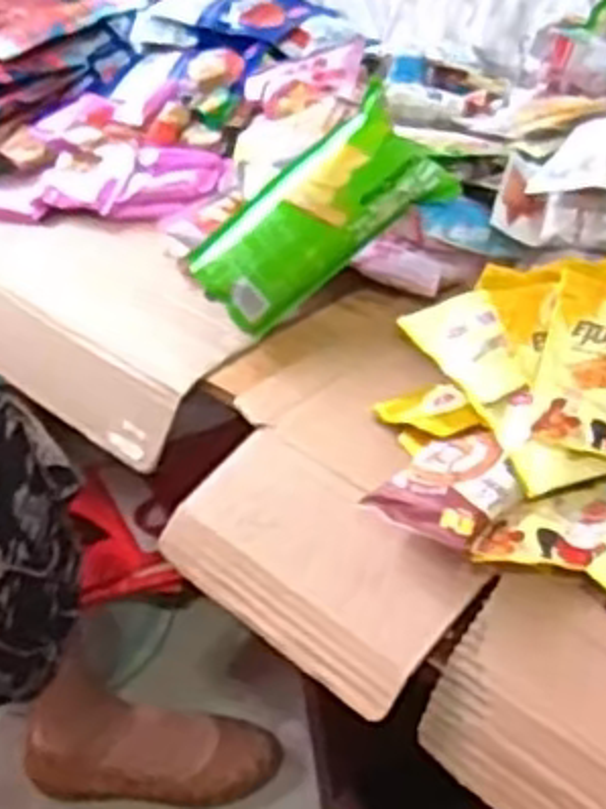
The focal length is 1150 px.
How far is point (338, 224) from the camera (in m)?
0.852
